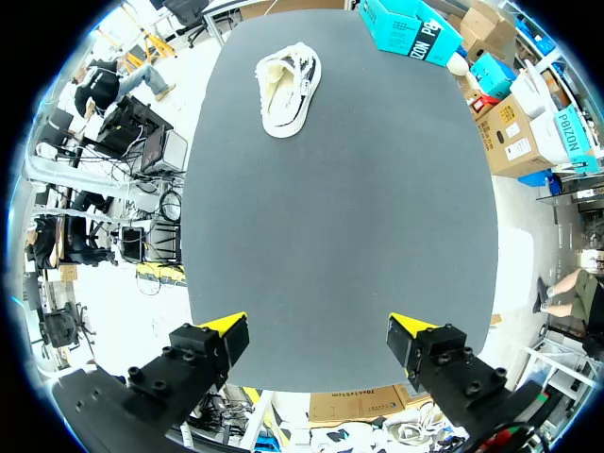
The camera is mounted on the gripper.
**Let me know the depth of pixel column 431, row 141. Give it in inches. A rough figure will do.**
approx. 13 inches

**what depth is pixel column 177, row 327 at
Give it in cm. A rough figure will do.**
approx. 111 centimetres

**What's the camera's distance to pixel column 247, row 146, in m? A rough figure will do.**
approx. 0.33 metres

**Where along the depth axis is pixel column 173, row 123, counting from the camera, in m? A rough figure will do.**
approx. 1.17 metres

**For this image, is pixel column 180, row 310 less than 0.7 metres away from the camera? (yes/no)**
no

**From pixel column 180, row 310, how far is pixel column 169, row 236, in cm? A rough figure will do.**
approx. 55 centimetres

